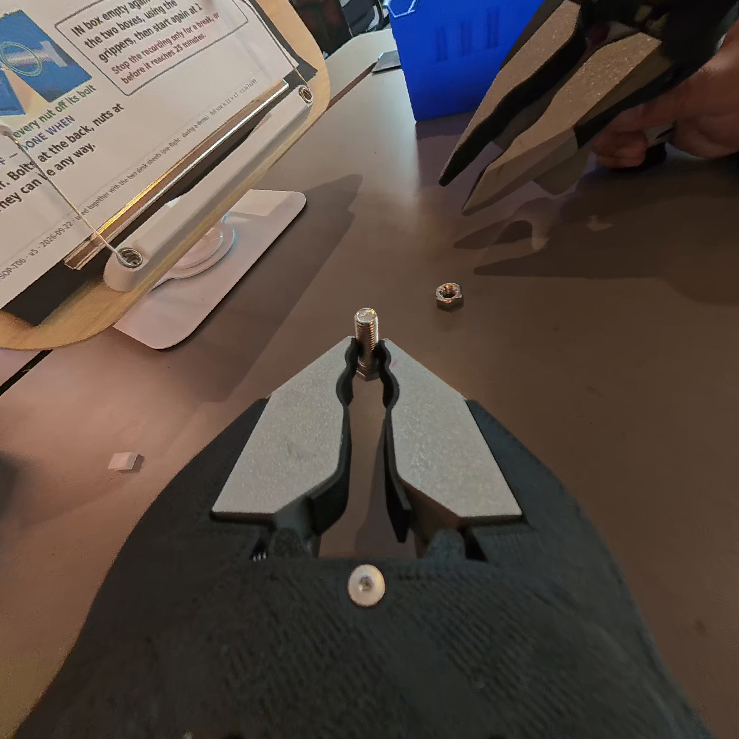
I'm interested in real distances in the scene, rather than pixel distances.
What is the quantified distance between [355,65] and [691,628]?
0.776 m

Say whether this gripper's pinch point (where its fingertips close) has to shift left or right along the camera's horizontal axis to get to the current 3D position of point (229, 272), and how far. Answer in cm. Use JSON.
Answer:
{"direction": "left", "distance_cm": 13.8}

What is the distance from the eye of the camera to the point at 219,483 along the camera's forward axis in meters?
0.070

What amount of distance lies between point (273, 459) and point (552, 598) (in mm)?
61

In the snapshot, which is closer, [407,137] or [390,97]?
[407,137]

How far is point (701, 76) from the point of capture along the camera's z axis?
162 millimetres

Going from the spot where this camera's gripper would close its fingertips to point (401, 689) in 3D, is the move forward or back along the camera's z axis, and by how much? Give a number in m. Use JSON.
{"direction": "back", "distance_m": 0.112}

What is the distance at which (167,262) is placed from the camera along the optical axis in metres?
0.197

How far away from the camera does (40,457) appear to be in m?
0.246

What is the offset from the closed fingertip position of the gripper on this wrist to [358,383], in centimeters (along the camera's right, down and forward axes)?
(-0.7, 2.4, 4.9)

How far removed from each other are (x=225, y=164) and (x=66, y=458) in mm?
247

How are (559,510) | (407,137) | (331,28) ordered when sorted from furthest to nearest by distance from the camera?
(331,28)
(407,137)
(559,510)

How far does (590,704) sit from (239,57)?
0.360 meters

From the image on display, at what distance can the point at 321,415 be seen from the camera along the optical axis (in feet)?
0.294

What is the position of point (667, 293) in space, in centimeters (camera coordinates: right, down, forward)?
(16.9, -4.3, 17.5)

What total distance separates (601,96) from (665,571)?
0.694 ft

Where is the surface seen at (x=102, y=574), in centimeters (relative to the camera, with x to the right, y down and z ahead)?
(-15.5, 11.9, 18.0)

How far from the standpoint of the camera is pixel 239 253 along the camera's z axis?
1.044 ft

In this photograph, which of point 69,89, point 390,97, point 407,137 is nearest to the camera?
point 69,89

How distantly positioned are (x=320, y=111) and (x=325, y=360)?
28.1 centimetres

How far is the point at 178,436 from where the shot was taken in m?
0.219

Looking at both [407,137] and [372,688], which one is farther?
[407,137]

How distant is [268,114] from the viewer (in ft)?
0.746

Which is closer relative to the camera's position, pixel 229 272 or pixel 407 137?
pixel 229 272

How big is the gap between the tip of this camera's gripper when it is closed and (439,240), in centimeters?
14.5

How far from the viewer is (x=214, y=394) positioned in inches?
9.06

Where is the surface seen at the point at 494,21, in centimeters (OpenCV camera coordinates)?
(11.1, -31.0, 27.7)
